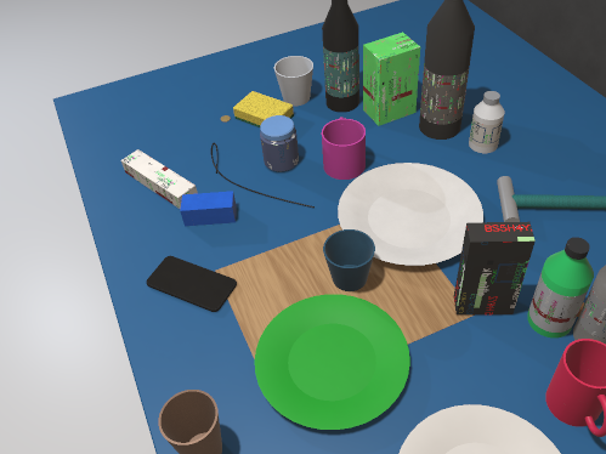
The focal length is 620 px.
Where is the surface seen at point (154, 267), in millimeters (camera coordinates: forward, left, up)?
(1104, 263, -72)

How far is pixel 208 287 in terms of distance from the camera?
1054 millimetres

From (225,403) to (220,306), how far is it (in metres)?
0.174

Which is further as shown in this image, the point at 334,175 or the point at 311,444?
the point at 334,175

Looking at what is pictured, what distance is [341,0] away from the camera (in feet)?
3.981

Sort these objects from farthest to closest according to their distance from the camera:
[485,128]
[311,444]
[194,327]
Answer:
[485,128]
[194,327]
[311,444]

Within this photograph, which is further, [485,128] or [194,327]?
[485,128]

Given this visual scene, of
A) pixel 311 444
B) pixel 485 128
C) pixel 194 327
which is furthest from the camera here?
pixel 485 128

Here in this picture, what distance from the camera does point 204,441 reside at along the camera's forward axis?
0.777m

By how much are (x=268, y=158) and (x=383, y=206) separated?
9.87 inches

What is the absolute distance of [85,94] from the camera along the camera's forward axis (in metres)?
1.500

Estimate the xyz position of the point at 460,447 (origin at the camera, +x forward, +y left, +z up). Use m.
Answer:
(0.836, -0.215, -0.301)

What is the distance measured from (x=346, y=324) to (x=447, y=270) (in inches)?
8.16

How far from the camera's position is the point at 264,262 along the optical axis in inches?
43.03

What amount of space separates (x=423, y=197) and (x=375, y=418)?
0.459 meters

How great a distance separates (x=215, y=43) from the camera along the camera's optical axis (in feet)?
9.192

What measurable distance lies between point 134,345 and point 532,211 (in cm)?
74.1

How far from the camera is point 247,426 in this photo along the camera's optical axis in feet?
2.902

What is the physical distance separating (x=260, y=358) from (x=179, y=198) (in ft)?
1.268

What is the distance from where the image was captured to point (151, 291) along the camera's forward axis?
3.500 feet

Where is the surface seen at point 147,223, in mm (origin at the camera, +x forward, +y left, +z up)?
(1181, 295, 6)

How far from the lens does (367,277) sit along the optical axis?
103.1cm
